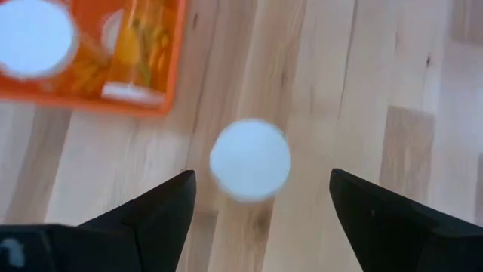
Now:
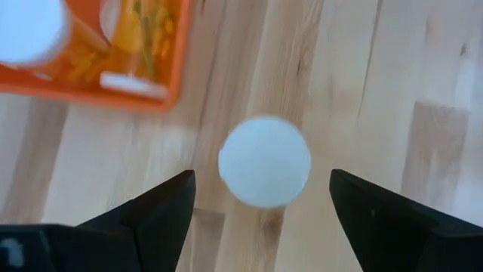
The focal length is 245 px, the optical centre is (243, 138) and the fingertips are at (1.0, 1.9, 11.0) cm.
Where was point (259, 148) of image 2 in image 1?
[246, 147]
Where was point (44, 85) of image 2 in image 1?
[50, 95]
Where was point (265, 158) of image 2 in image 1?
[251, 156]
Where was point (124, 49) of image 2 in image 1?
[123, 61]
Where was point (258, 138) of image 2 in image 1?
[245, 138]
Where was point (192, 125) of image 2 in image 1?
[186, 128]
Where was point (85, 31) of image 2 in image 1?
[89, 46]
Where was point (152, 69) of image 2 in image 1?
[150, 79]
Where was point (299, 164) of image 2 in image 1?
[281, 162]
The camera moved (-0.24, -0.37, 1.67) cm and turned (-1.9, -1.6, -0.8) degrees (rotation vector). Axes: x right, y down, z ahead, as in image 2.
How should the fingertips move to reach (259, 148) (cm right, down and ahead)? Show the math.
Same point in image 1: (246, 147)
Lens distortion: small
With the camera's turn undone = (246, 147) rotated by (1.9, 1.6, 0.8) degrees = (253, 139)
Shift in y = 139 - 148 = -9 px, too small to triangulate
Depth by eye: about 12.0 cm
Right of the camera = (x - centre x) * depth / focal length = (259 - 243) * 12.0 / 245 = 0.8 cm
Down from the camera = (y - centre y) * depth / focal length = (148 - 138) * 12.0 / 245 = 0.5 cm
From the fingertips = (right, down, depth) - fingertips = (0.8, 0.5, 12.0) - (1.0, 1.9, 11.0) = (-0.2, -1.4, 1.0) cm
Between the fingers? maybe
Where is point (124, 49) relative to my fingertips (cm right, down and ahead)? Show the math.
Same point in image 1: (123, 61)
Lens distortion: small
With the camera's turn undone = (123, 61) rotated by (1.9, 1.6, 0.8) degrees = (131, 51)
Shift in x = 131 - 124 = 7 px, too small to triangulate
Depth by eye: about 16.2 cm
Right of the camera = (x - centre x) * depth / focal length = (124 - 243) * 16.2 / 245 = -7.9 cm
Down from the camera = (y - centre y) * depth / focal length = (49 - 138) * 16.2 / 245 = -5.9 cm
From the fingertips = (right, down, depth) - fingertips = (-7.9, -5.9, 16.2) - (1.0, 1.9, 11.0) = (-8.9, -7.8, 5.2) cm
Between the fingers? no
